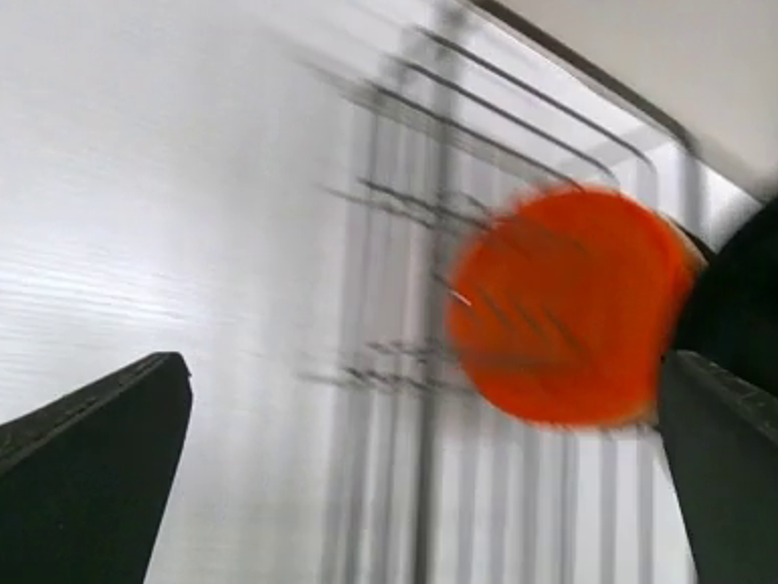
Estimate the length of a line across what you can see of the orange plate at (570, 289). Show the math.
Physical size: about 14.6 cm
Edges: (529, 419), (603, 190)
Size in pixels = sqrt((603 - 529)^2 + (419 - 190)^2) = 241 px
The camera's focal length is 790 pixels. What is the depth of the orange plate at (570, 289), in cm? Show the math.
Depth = focal length * physical size / size in pixels = 790 * 14.6 / 241 = 47.9 cm
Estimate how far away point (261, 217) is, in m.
0.424
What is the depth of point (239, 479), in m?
0.396
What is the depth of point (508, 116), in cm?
58.1
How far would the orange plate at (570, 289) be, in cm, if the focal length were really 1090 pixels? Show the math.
Depth = focal length * physical size / size in pixels = 1090 * 14.6 / 241 = 66.0 cm
